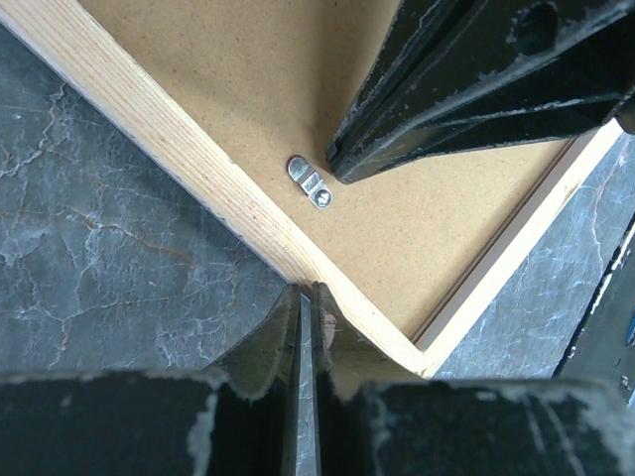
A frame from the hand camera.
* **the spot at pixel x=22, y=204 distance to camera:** 0.12 meters
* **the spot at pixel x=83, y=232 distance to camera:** 0.13 meters
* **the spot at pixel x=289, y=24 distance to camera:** 0.13 meters
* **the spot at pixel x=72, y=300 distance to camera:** 0.13 meters
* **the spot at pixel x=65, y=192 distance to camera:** 0.12 meters
